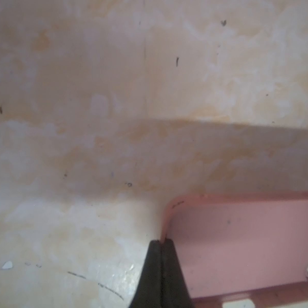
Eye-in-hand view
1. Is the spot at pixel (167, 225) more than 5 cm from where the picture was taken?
yes
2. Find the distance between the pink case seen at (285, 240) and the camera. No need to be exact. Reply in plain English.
Maybe 12 cm.
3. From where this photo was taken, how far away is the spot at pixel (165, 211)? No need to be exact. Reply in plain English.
13 cm, roughly.
